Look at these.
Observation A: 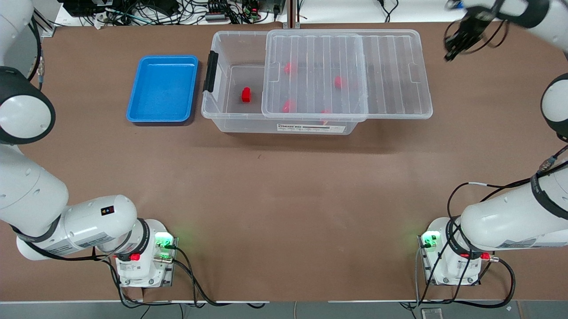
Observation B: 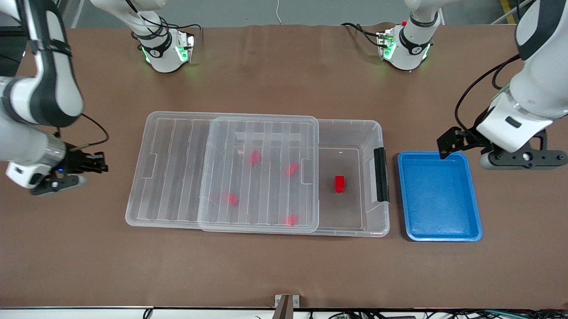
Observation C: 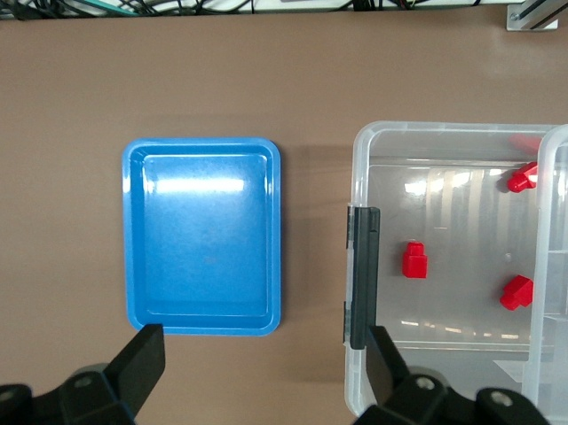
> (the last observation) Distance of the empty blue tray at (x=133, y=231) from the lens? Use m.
0.582
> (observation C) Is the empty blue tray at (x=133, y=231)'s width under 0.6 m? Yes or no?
yes
